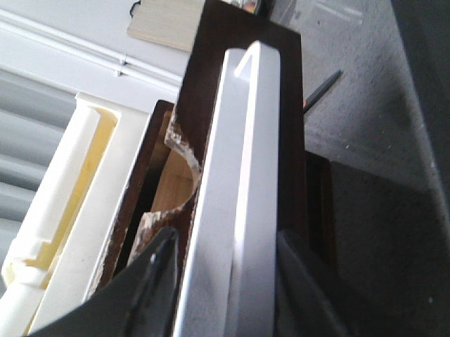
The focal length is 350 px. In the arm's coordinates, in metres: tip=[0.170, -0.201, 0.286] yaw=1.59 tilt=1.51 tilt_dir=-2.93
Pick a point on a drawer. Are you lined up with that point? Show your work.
Drawer: at (235, 176)
Going straight down, the gripper lands at: (224, 252)
Offset right in the image: about 0.019 m
Offset up in the image: about 0.018 m
Image right, in the arm's axes = (cos(yaw), sin(yaw)) = (cos(1.59), sin(1.59)) = (-0.019, 1.000)
Image up, in the arm's axes = (-sin(yaw), cos(yaw)) = (-1.000, -0.019)
Move = offset right * image right + offset up * image up = 0.019 * (-0.019, 1.000) + 0.018 * (-1.000, -0.019) = (-0.018, 0.019) m
Target = tip + move = (0.170, -0.201) + (-0.018, 0.019) = (0.152, -0.182) m
Length of the move = sqrt((-0.018)^2 + 0.019^2) = 0.026 m
Lined up (within 0.02 m)? 0.026 >= 0.02, so no
